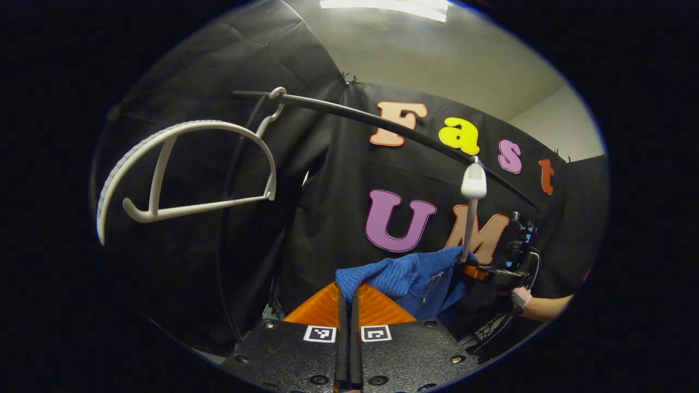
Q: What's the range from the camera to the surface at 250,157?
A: 49.8 centimetres
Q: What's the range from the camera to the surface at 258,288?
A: 71.0 centimetres
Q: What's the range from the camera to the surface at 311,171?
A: 87.6 centimetres
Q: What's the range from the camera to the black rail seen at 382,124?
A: 22.0 centimetres
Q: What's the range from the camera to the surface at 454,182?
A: 69.3 centimetres
